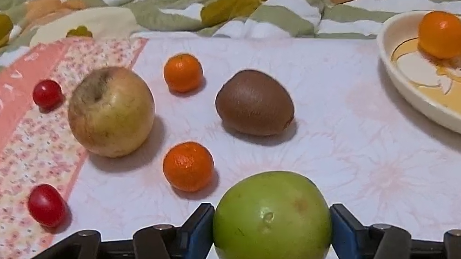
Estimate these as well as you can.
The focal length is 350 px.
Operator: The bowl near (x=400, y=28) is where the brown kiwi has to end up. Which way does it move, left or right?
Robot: right
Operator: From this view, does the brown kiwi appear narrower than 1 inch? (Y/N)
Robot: N
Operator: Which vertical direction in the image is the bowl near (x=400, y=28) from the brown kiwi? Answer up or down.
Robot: up
